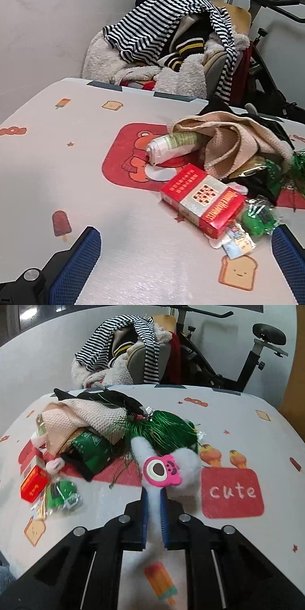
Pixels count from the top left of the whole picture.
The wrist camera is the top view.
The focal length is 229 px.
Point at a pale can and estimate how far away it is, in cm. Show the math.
Location: (171, 148)
Edge pixels: (148, 154), (202, 134)
Span in the image = √((202 - 148)² + (154 - 134)²) = 58 px
True span ≈ 8.8 cm
Distance = focal length × true span / span in the image = 229 × 8.8 / 58 = 34.7 cm
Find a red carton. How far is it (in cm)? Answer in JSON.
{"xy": [201, 202], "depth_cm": 25.4}
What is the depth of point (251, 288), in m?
0.205
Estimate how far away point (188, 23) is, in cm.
73.3
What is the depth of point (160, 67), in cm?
82.4
